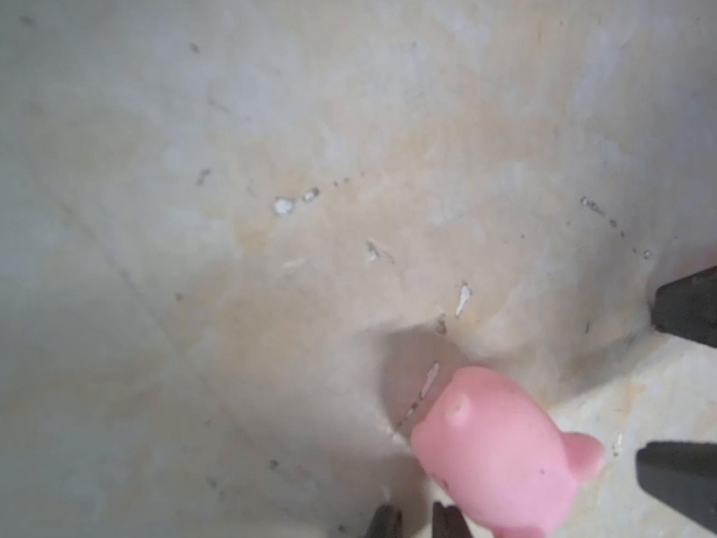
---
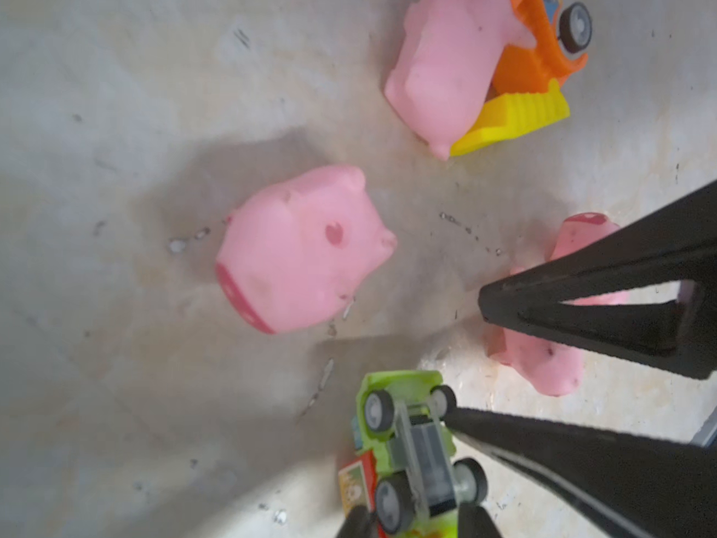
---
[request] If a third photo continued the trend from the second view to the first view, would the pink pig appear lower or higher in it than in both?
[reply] Lower.
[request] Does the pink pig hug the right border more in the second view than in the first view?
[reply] No.
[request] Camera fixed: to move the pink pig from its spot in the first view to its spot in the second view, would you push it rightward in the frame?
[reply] No.
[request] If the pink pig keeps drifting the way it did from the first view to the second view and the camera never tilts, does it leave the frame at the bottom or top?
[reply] Top.
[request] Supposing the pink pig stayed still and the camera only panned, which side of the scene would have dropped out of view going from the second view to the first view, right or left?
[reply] Right.
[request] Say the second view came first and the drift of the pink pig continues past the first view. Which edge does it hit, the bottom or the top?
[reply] The bottom.
